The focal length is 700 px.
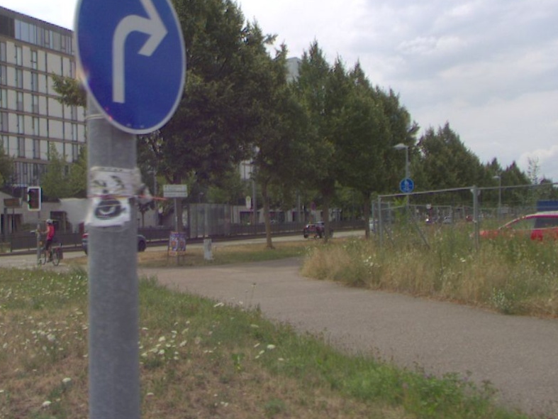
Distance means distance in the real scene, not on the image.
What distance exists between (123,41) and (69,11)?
1.88ft

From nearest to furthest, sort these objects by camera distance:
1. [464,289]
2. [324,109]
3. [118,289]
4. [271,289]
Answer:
[464,289] → [118,289] → [271,289] → [324,109]

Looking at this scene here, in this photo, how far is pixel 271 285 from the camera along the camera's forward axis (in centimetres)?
1663

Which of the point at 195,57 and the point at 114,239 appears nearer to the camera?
the point at 195,57

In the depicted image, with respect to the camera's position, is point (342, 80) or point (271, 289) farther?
point (342, 80)

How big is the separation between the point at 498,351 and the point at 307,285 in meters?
8.11

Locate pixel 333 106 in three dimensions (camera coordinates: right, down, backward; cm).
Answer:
(348, -661, -4824)

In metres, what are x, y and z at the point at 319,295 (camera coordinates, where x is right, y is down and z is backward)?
(0.75, 1.63, -14.05)

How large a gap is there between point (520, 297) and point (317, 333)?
3495 millimetres

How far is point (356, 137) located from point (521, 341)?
39992 mm

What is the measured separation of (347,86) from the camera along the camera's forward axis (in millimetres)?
49166

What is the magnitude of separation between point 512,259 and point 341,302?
3094mm

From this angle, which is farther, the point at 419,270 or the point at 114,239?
the point at 114,239

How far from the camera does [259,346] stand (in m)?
7.84

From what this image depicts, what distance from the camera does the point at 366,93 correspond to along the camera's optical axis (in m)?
57.7

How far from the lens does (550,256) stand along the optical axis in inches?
479

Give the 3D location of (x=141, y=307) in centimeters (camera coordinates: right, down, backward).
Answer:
(-226, 156, -1127)

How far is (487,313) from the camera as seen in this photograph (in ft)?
36.8

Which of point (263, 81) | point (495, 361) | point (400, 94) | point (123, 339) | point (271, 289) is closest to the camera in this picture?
point (495, 361)

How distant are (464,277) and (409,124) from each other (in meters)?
47.0

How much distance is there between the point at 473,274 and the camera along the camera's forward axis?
12.7 m

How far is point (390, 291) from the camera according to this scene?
14442 mm

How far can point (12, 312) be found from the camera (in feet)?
36.1
